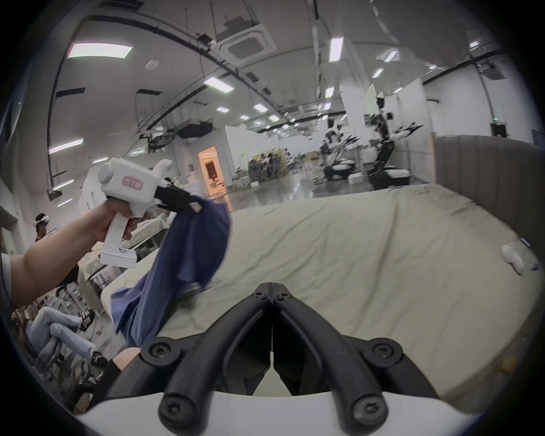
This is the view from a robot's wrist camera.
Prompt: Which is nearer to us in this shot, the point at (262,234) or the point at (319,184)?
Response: point at (262,234)

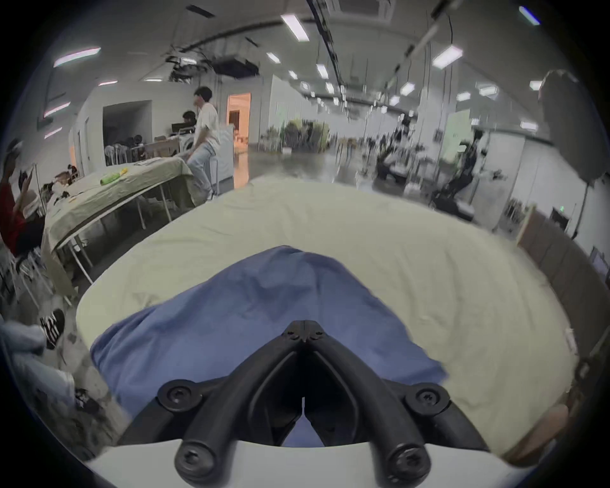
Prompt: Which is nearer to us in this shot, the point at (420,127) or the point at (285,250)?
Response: point at (285,250)

